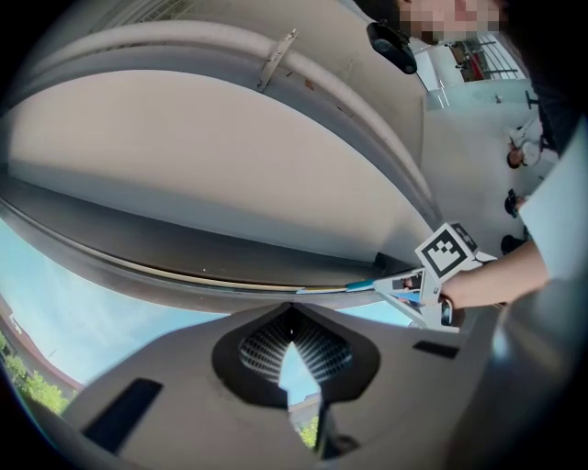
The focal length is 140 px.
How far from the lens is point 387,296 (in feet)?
1.279

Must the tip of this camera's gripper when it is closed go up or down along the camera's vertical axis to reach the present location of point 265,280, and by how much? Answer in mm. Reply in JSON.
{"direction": "down", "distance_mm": 36}

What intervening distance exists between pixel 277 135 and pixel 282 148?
28mm

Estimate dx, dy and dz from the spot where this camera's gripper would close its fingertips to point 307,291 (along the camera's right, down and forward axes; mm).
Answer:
(29, 77, 197)

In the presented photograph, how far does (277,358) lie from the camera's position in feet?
0.284

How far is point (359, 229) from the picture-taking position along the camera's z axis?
38.9 cm

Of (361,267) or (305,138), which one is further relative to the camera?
(361,267)

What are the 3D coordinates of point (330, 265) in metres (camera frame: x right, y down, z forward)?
(0.104, 0.082, 0.360)

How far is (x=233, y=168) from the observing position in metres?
0.227

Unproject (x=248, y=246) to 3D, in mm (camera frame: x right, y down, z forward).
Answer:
(-86, 23, 273)

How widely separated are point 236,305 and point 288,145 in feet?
1.093

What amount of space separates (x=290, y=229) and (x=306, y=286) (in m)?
0.134

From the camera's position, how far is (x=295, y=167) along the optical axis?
10.58 inches

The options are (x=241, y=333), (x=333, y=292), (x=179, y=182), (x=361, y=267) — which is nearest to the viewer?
(x=241, y=333)

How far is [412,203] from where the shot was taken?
0.918m

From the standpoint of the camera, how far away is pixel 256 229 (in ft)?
0.909

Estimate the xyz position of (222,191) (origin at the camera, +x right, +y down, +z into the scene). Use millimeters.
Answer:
(-124, -80, 232)

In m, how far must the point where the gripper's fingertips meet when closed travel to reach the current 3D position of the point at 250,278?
0.167

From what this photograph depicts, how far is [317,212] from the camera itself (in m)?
0.318

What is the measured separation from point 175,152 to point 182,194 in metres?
0.076

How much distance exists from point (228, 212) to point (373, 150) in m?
0.755

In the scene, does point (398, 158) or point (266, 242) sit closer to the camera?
point (266, 242)

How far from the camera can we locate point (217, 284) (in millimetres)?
224

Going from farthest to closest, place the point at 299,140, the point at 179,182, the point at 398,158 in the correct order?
1. the point at 398,158
2. the point at 299,140
3. the point at 179,182

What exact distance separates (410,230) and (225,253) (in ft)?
2.425

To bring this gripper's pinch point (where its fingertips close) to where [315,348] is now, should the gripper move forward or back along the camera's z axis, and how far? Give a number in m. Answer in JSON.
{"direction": "back", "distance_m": 0.033}

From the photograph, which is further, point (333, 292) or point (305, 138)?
point (333, 292)
